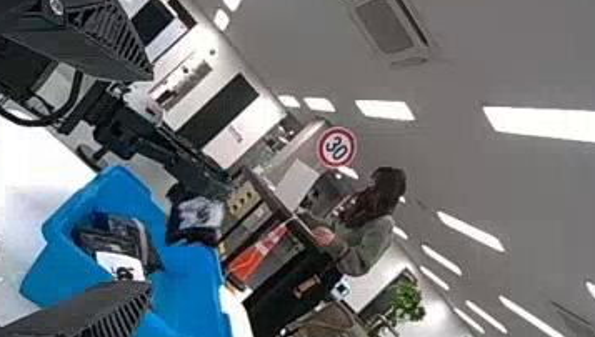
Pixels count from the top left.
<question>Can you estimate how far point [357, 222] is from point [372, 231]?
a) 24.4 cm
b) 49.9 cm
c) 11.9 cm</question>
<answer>c) 11.9 cm</answer>
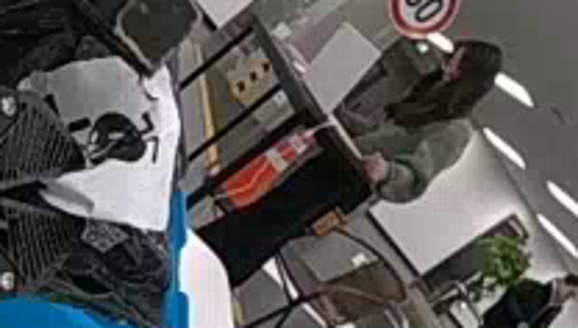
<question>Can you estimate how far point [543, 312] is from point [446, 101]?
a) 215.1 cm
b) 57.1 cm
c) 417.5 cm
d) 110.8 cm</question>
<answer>c) 417.5 cm</answer>
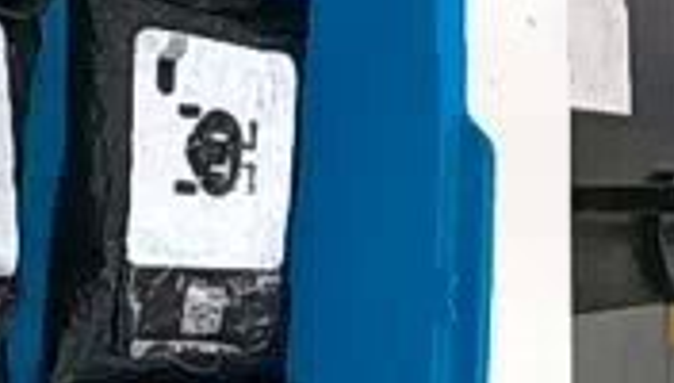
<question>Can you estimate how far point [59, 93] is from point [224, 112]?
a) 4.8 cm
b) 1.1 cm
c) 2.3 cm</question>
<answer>a) 4.8 cm</answer>
